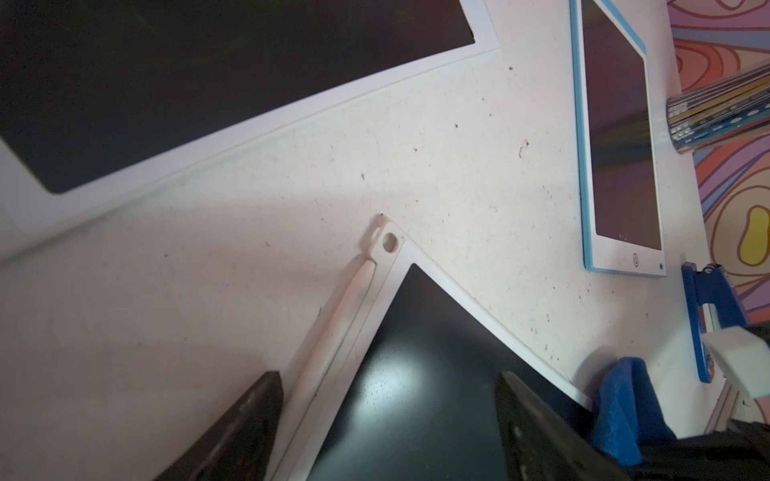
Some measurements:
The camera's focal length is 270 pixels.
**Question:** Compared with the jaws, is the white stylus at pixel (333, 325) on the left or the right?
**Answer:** left

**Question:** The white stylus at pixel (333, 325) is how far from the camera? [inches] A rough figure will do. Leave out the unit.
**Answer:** 4

